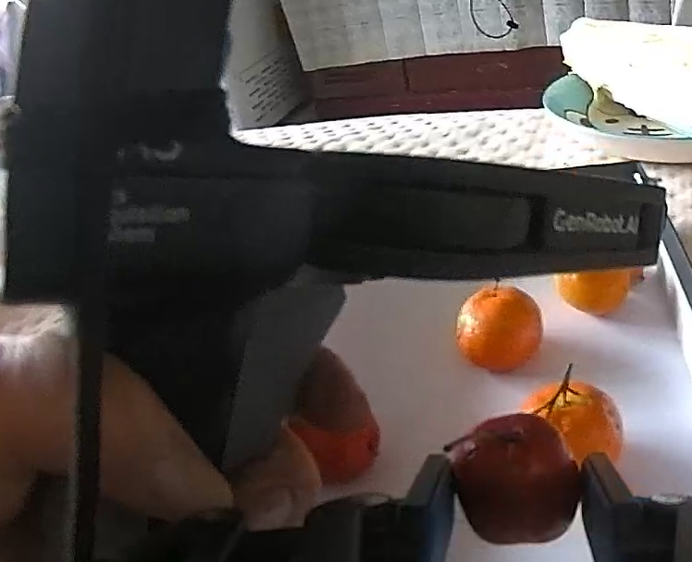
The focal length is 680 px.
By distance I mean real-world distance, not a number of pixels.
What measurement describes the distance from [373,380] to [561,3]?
160.5 centimetres

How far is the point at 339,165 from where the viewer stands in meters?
0.108

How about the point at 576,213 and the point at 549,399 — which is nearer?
the point at 576,213

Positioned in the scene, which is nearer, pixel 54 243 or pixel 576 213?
pixel 54 243

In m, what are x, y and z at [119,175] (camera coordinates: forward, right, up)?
(0.093, -0.032, 0.015)

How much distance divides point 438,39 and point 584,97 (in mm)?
1399

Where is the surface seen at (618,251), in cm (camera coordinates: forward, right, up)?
(13.1, 5.5, 0.6)

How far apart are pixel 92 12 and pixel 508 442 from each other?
0.330 feet

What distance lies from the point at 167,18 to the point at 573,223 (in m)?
0.079

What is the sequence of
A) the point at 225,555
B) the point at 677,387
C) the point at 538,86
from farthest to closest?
1. the point at 538,86
2. the point at 677,387
3. the point at 225,555

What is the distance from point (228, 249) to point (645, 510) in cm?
7.4

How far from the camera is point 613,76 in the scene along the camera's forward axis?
1.592ft

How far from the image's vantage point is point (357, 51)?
1.958m

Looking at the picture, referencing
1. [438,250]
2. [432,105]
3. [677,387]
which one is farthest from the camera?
[432,105]

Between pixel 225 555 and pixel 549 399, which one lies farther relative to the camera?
pixel 549 399

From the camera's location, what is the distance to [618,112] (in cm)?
52.2

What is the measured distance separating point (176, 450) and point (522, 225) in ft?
0.244

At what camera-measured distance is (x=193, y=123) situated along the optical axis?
9.9 centimetres

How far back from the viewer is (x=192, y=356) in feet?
0.417

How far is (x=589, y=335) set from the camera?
0.996 ft

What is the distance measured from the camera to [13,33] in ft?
0.289

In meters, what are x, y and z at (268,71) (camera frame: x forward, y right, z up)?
(2.098, -0.263, 0.652)

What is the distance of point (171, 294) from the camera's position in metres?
0.106
